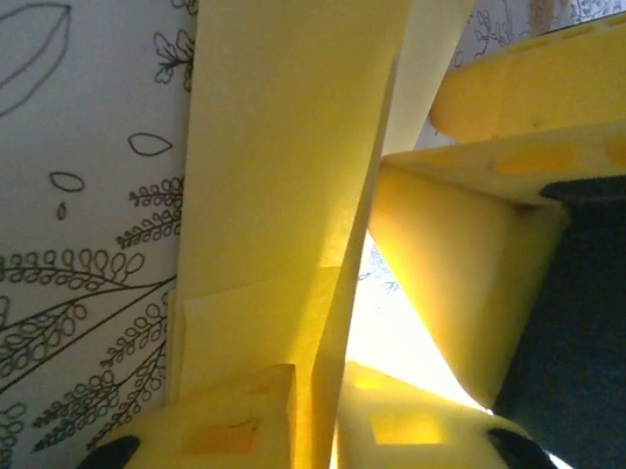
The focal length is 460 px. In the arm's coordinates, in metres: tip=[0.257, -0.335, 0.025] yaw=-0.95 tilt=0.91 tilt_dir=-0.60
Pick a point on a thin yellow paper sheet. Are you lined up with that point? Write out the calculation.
Thin yellow paper sheet: pixel (304, 14)
Spot straight below the gripper: (313, 382)
Gap right in the image ~ 0.004 m
Gap up in the image ~ 0.073 m
Image right, in the arm's axes = (cos(yaw), sin(yaw)) = (cos(-0.95), sin(-0.95)) = (0.582, -0.813)
Image up, in the arm's axes = (-sin(yaw), cos(yaw)) = (0.813, 0.582)
Move = gap right * image right + gap up * image up = 0.004 * (0.582, -0.813) + 0.073 * (0.813, 0.582) = (0.062, 0.039) m
New position = tip + move = (0.257, -0.335) + (0.062, 0.039) = (0.319, -0.296) m
Distance to move = sqrt(0.062**2 + 0.039**2) = 0.073 m
Lined up (within 0.02 m)? 0.073 >= 0.02, so no
